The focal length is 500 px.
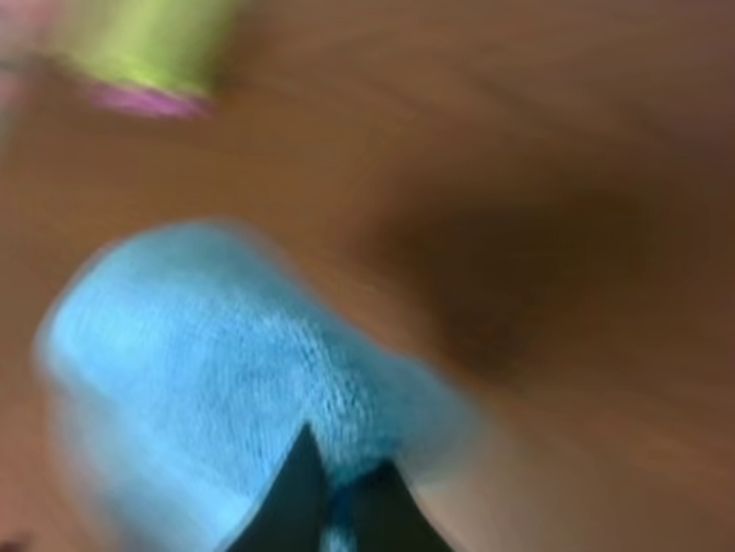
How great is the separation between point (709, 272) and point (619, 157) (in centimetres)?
9.4

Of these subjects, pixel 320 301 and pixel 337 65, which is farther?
pixel 337 65

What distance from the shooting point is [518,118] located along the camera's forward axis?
1.263 feet

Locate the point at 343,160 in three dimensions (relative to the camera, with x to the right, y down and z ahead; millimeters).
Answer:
(-21, -101, 432)

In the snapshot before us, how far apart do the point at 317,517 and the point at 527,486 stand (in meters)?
0.304

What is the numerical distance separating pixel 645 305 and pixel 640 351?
0.096ft

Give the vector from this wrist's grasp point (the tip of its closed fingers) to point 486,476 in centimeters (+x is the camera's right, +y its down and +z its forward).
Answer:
(8.6, 9.8, 24.2)

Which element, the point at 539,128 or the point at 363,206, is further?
the point at 363,206

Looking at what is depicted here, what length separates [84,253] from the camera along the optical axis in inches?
20.63

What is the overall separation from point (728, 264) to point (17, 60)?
850 mm

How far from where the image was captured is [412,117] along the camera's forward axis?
417 millimetres

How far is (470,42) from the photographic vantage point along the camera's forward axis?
41.3 centimetres

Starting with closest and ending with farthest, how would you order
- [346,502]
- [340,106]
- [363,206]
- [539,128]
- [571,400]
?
[346,502] < [571,400] < [539,128] < [363,206] < [340,106]

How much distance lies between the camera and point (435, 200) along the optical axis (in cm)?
39.4

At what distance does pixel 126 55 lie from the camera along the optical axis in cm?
47.5

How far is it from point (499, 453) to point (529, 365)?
61 mm

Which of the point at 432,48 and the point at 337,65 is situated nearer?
the point at 432,48

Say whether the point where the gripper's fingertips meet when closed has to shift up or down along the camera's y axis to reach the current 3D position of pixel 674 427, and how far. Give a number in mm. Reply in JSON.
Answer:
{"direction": "down", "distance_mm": 55}

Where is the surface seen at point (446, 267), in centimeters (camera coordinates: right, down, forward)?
(5.8, -0.6, 37.8)

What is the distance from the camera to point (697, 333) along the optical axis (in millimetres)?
314

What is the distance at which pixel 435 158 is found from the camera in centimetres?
40.2

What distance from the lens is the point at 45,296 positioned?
1.748 feet

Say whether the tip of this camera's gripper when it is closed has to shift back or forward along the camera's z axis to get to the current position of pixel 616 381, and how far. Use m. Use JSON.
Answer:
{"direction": "forward", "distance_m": 0.229}

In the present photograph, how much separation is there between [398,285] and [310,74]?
0.228 metres

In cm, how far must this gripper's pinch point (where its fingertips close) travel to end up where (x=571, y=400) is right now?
27.6

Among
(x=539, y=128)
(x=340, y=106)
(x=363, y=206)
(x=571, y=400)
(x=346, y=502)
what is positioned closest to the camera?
(x=346, y=502)

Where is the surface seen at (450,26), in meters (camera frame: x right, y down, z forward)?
(0.070, -0.211, 0.424)
